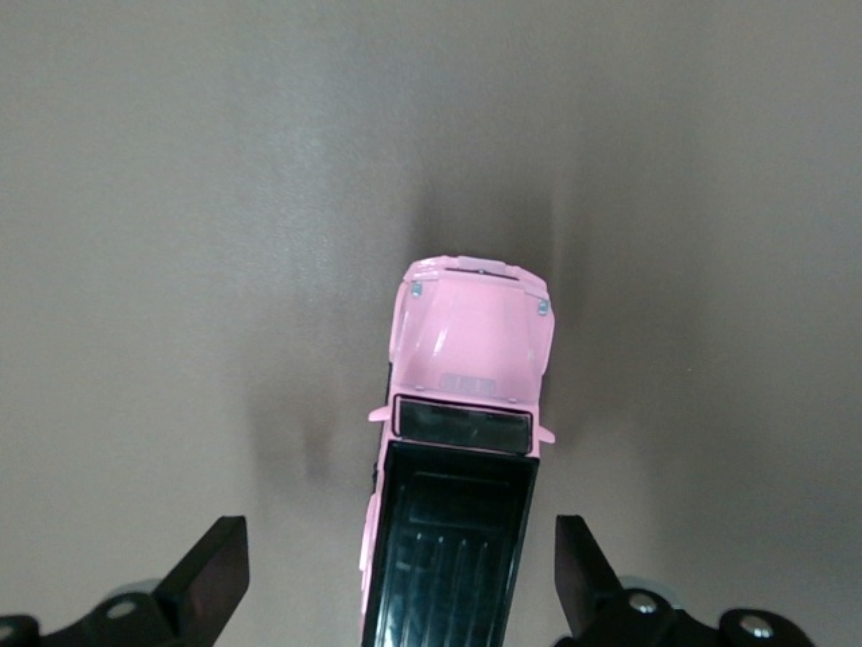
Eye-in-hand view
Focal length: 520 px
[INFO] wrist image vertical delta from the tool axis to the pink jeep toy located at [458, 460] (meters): up by 0.030
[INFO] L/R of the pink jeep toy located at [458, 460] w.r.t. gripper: right
